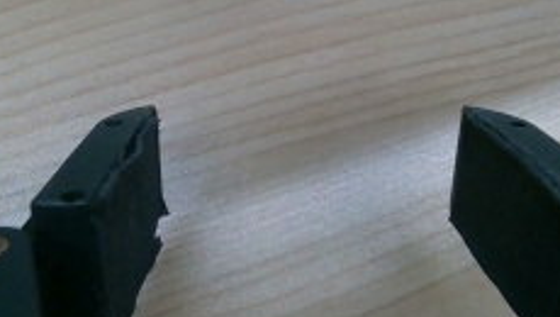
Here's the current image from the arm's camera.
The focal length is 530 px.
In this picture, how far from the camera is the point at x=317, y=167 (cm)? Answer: Around 12.6 centimetres.
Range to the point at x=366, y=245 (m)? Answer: That's 0.118 metres.
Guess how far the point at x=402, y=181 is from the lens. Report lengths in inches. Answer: It's roughly 5.0 inches from the lens.
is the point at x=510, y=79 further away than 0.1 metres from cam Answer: yes
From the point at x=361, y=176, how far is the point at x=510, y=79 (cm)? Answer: Somewhere around 5.1 centimetres.
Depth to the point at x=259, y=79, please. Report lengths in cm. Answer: Depth: 13.6 centimetres.
